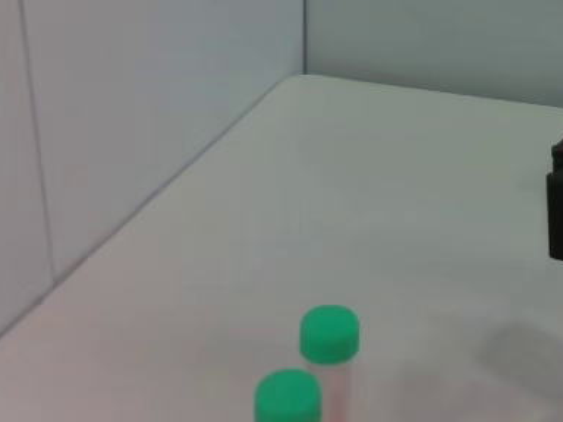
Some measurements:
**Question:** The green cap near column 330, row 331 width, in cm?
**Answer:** 2.0cm

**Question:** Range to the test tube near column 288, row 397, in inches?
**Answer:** 10.8in

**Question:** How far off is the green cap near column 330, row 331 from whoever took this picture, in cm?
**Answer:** 30.6cm

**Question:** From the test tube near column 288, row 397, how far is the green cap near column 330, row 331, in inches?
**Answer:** 1.4in

